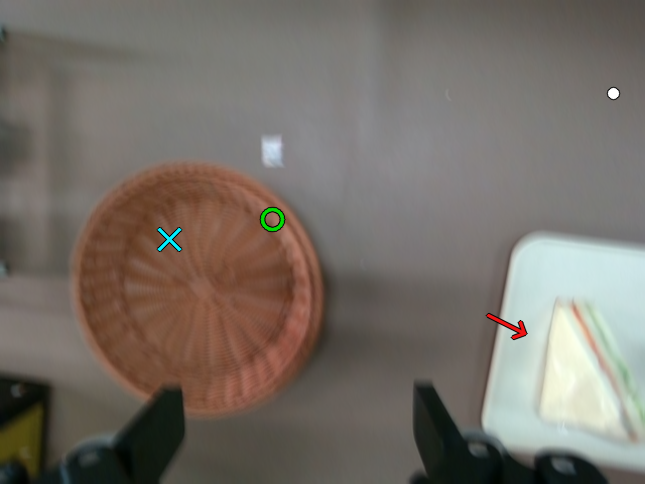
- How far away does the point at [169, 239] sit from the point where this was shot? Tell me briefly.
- Roughly 0.483 m from the viewpoint.
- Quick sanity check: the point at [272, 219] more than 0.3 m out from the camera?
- yep
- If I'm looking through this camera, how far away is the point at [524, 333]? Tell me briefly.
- Around 0.470 m.
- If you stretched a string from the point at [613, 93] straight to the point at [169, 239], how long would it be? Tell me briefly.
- ~0.544 m
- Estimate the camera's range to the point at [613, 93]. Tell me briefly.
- Around 0.439 m.
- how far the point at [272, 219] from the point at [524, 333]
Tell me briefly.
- Best guess: 0.331 m.
